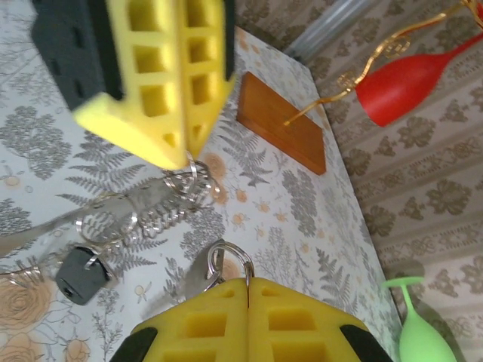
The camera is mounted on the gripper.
Prompt: Find the true width of the black tag at pixel <79, 283>. In centimeters, please. Format: JSON
Response: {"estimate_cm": 3.8}

Prompt: Give the depth of the black tag at pixel <79, 283> relative to the camera. In centimeters, please. Format: JSON
Response: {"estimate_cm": 22.8}

